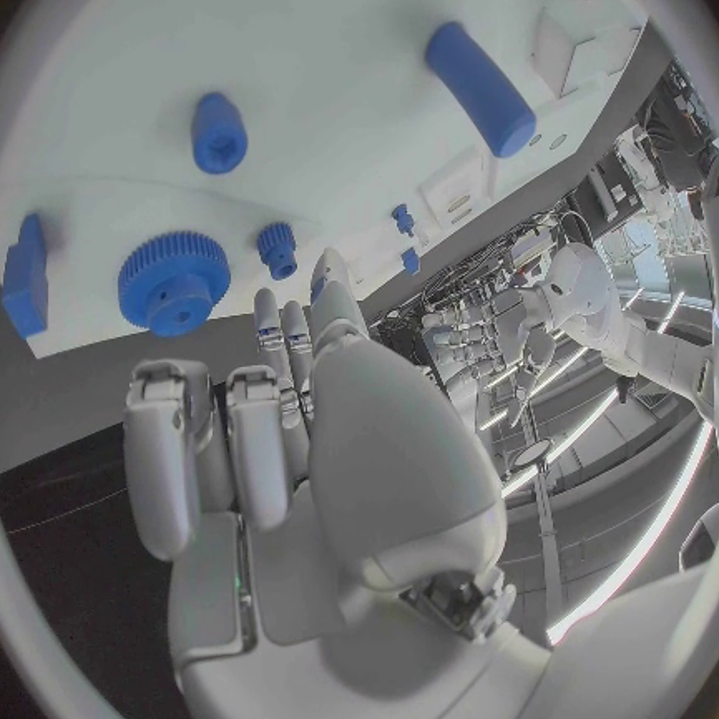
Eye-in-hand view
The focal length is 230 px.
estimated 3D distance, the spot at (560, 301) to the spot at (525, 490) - 371.1cm
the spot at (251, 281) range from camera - 14.6cm
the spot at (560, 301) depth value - 23.3cm
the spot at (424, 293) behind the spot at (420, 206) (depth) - 48.3cm
